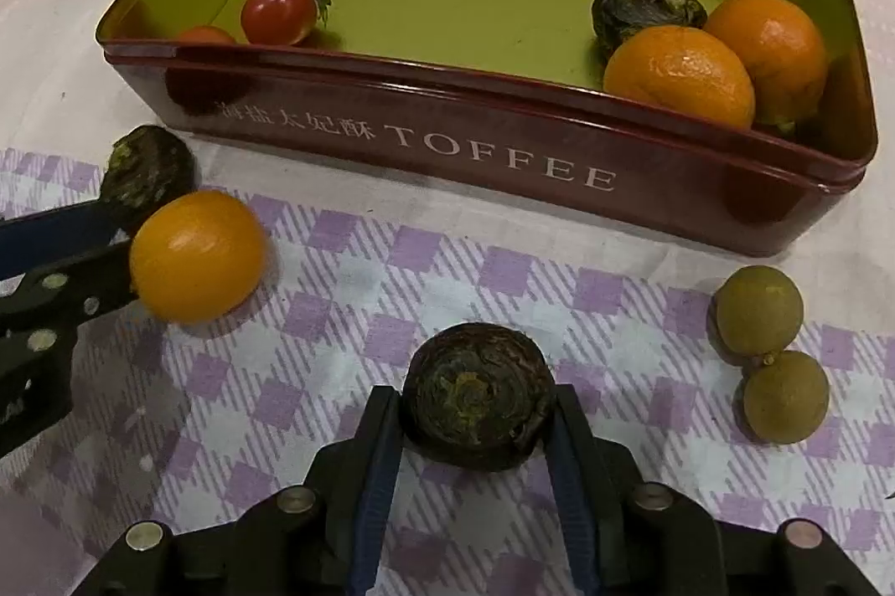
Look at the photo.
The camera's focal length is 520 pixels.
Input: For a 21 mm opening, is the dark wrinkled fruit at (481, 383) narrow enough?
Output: no
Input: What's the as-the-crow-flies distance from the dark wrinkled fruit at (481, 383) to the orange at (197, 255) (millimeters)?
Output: My estimate is 79 mm.
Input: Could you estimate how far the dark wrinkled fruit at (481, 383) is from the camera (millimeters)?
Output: Maybe 109 mm.
